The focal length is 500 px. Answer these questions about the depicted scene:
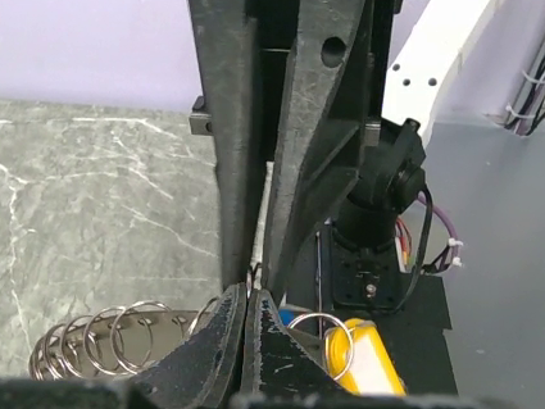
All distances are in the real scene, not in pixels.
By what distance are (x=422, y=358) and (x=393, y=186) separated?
0.511 feet

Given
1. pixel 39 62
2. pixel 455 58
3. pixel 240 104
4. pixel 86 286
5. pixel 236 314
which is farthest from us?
pixel 39 62

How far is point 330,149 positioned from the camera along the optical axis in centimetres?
15.4

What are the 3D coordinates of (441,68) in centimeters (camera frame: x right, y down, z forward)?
(14.5, -11.6, 43.7)

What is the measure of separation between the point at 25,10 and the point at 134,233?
0.384 m

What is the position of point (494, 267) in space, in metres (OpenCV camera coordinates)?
(0.236, 0.067, 0.529)

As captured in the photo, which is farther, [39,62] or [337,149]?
[39,62]

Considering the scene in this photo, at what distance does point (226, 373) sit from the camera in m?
0.083

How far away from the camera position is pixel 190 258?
1.709 ft

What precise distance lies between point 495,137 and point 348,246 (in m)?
0.343

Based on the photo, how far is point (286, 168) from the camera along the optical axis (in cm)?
14.6

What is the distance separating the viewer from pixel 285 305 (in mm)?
474

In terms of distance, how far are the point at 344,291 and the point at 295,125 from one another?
1.169ft

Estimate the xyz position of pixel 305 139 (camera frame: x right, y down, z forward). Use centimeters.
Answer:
(1.0, -1.9, 14.6)

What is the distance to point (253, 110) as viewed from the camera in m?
0.160

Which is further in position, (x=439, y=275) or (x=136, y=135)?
(x=136, y=135)

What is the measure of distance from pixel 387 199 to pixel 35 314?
341 mm

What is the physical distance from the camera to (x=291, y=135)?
14.7 cm

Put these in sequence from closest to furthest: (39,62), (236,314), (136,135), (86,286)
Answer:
(236,314) < (86,286) < (136,135) < (39,62)

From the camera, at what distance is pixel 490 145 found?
0.706 m

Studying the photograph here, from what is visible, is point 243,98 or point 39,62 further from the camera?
point 39,62

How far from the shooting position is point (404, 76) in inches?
17.55

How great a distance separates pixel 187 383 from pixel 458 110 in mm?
764
